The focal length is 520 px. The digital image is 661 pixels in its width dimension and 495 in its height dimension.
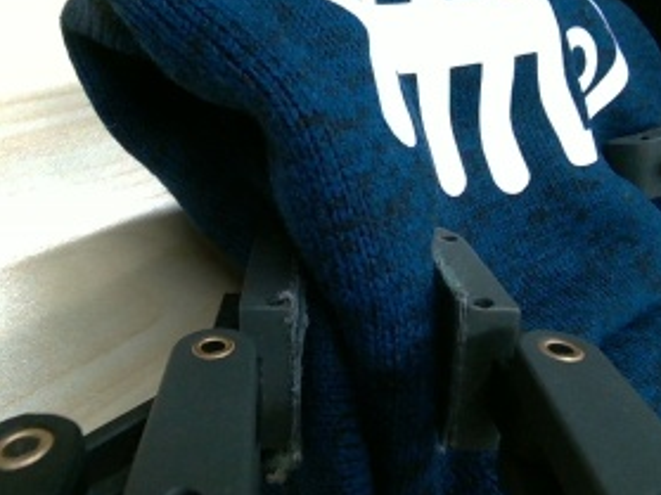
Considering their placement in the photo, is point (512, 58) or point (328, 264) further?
point (512, 58)

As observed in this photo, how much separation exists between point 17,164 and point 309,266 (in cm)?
8.9

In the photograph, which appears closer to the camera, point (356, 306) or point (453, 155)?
point (356, 306)

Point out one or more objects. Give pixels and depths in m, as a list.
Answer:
- knit weave (342,176): 0.077 m

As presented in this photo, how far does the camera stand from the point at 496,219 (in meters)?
0.15

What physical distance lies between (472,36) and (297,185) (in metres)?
0.08

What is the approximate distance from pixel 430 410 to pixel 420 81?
0.07m

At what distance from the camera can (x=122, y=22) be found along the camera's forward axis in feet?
0.26

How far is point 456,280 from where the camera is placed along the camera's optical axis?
8.2 cm

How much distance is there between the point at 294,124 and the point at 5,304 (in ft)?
0.26

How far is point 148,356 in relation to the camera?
12.2 centimetres

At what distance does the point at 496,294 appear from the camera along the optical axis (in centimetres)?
7.8

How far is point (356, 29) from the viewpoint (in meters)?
0.09

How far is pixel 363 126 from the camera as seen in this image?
81 millimetres

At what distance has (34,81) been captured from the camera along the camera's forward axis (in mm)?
138

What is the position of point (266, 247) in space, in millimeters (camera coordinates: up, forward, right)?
(0, 94, -12)

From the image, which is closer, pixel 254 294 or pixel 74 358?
pixel 254 294

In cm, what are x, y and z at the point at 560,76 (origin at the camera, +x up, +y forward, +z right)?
(5.4, 16.3, 7.2)
